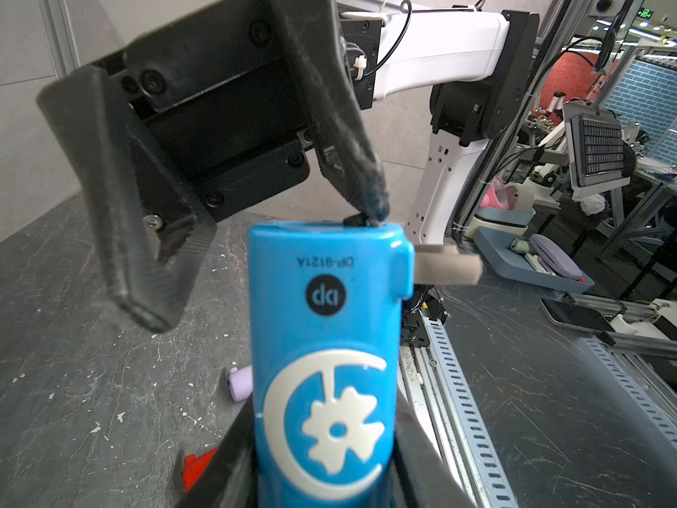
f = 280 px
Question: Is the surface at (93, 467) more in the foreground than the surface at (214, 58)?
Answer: No.

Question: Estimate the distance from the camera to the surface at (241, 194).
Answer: ~12.6 cm.

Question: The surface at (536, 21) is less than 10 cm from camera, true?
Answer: No.

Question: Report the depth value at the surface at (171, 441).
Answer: ~33.9 cm.

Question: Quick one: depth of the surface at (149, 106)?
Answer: ~9.8 cm.

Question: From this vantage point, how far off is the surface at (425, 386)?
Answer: ~48.0 cm.

